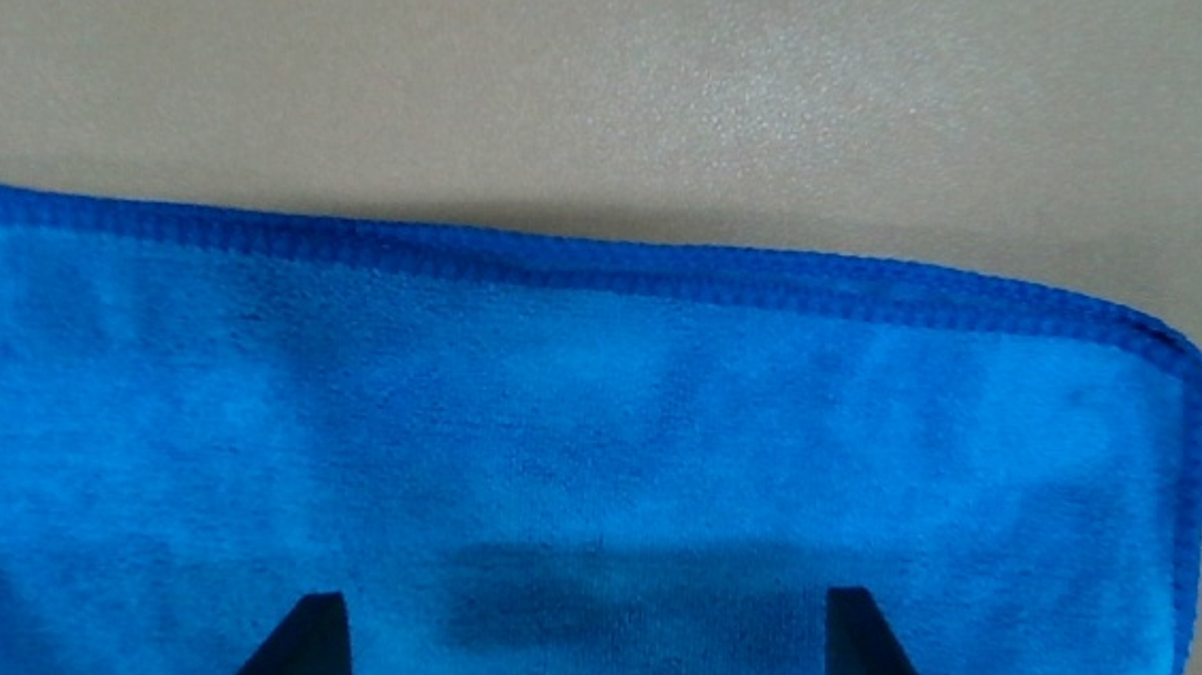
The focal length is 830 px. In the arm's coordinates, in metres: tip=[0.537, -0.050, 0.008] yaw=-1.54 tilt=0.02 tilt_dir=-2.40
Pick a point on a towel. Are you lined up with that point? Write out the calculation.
Towel: pixel (582, 473)
Going straight down, the gripper lands at: (589, 591)
Gap right in the image ≈ -0.001 m
Gap up in the image ≈ 0.026 m
Image right, in the arm's axes = (cos(yaw), sin(yaw)) = (cos(-1.54), sin(-1.54)) = (0.031, -1.000)
Image up, in the arm's axes = (-sin(yaw), cos(yaw)) = (1.000, 0.031)
Move = gap right × image right + gap up × image up = -0.001 × (0.031, -1.000) + 0.026 × (1.000, 0.031) = (0.026, 0.002) m
New position = tip + move = (0.537, -0.050) + (0.026, 0.002) = (0.563, -0.048) m
Length of the move = √(0.026² + 0.002²) = 0.026 m
Lined up (within 0.02 m)? 0.026 ≥ 0.02, so no
